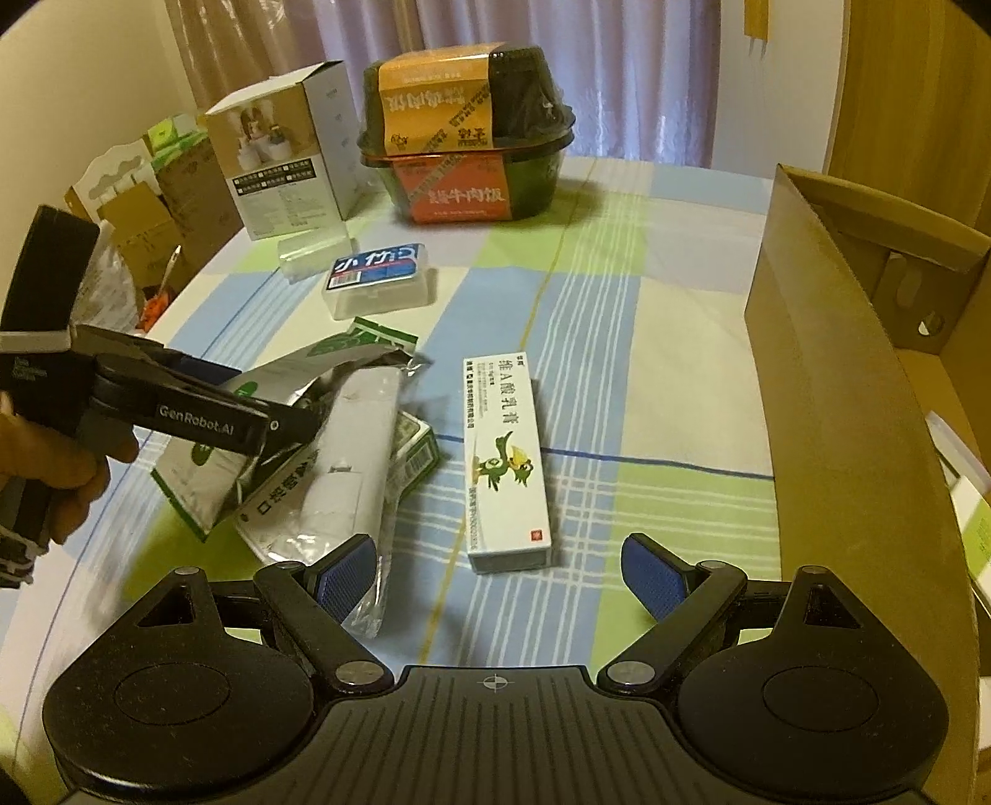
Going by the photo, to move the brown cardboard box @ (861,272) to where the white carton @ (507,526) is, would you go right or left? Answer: left
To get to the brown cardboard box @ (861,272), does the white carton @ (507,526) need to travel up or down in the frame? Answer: up
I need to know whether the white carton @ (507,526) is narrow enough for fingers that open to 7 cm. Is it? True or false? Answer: true
